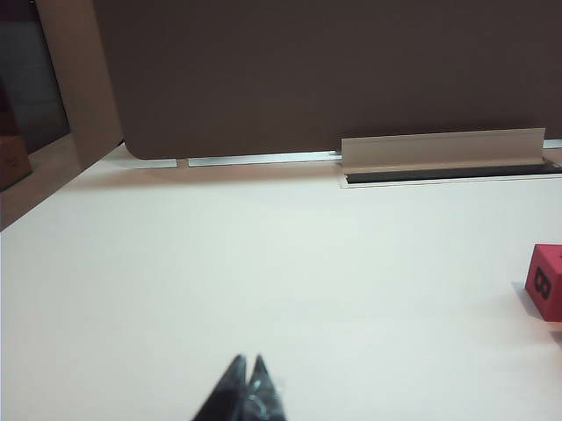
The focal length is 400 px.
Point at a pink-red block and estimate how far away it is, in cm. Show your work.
Location: (548, 280)
Opposite edges: (543, 243), (543, 318)
Apparent size = 318 - 243 = 75 px
Physical size ≈ 6.8 cm
Distance from the camera = focal length × physical size / apparent size = 400 × 6.8 / 75 = 36.3 cm
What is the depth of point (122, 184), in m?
0.730
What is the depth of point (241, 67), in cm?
71.1
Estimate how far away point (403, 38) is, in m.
0.679
